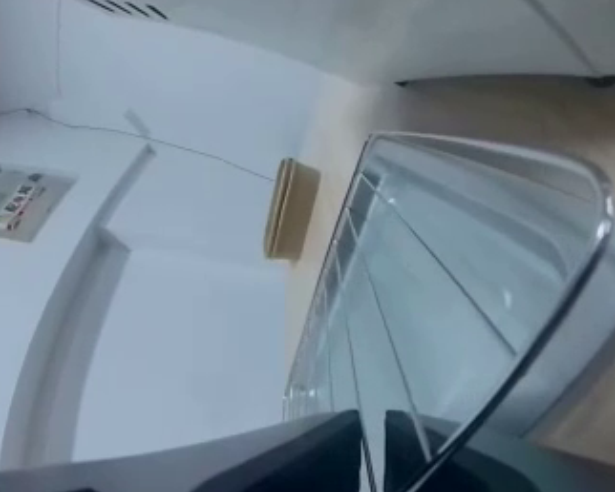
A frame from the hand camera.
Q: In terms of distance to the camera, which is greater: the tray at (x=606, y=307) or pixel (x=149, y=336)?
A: Pixel (x=149, y=336)
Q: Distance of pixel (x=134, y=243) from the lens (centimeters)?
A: Roughly 127.3 cm
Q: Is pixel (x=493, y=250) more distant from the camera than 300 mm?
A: Nope
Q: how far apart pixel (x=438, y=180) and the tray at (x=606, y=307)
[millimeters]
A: Roughly 108 mm
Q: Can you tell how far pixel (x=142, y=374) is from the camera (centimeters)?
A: Roughly 93.7 cm
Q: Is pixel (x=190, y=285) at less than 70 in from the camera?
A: Yep
